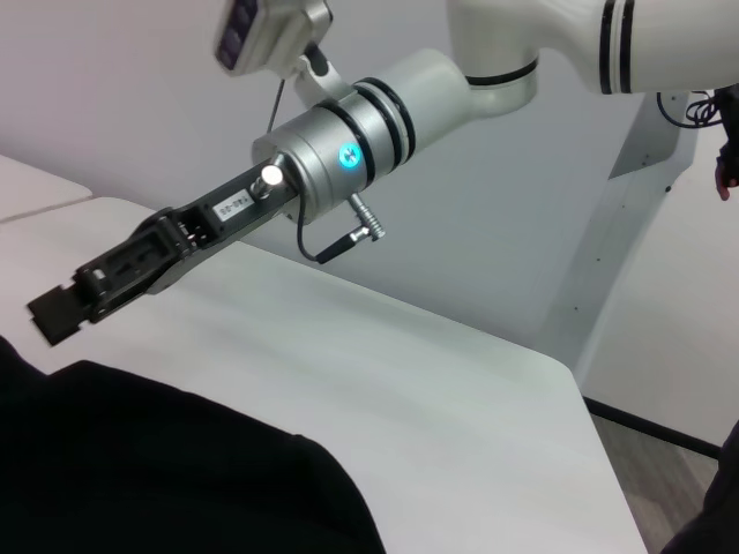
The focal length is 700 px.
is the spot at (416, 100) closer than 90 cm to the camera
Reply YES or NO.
YES.
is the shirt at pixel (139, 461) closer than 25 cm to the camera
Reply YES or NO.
NO.
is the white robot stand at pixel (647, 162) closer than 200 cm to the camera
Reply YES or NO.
YES.
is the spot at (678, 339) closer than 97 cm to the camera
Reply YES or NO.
NO.
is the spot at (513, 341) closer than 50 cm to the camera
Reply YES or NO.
NO.
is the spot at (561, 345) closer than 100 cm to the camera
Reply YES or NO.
NO.
